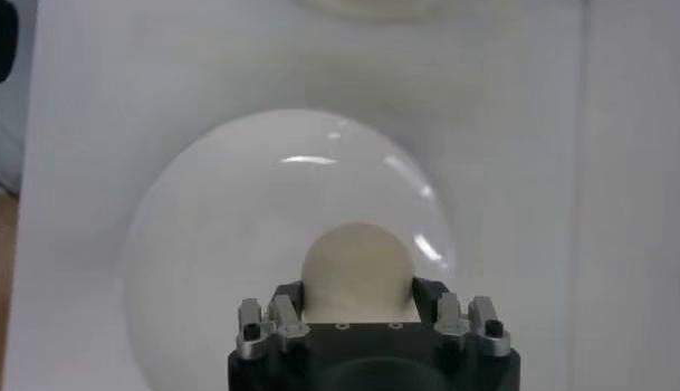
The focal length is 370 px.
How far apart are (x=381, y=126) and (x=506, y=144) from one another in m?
0.159

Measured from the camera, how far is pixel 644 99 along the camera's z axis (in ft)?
1.436

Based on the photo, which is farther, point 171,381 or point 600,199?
point 600,199

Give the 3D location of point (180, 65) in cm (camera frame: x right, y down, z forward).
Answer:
(-14.4, -11.7, 33.4)

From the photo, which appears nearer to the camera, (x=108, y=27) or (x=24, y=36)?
(x=108, y=27)

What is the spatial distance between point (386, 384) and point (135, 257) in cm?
25.9

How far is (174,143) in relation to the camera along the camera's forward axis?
33.0 cm

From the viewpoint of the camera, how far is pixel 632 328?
45.4cm

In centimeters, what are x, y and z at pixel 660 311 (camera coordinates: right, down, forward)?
(41.6, 15.0, 46.5)

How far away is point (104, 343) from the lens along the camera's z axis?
30.8 cm

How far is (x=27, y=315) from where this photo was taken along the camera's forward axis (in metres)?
0.293

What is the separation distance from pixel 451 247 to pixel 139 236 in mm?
293

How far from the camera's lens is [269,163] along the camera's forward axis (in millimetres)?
346

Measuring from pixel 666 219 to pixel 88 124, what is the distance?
0.653 metres

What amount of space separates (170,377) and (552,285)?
0.433 metres

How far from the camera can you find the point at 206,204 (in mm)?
328

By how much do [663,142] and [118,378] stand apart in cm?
64.1

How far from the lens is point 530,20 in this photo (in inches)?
17.64

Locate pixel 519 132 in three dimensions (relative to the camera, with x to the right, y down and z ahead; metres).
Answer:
(0.215, -0.075, 0.437)

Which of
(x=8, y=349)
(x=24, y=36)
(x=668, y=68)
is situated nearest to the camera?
(x=8, y=349)

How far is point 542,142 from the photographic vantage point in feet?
1.464

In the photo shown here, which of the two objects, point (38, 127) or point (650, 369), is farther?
point (650, 369)

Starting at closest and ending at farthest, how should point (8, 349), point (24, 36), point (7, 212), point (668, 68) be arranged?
point (8, 349) < point (668, 68) < point (24, 36) < point (7, 212)
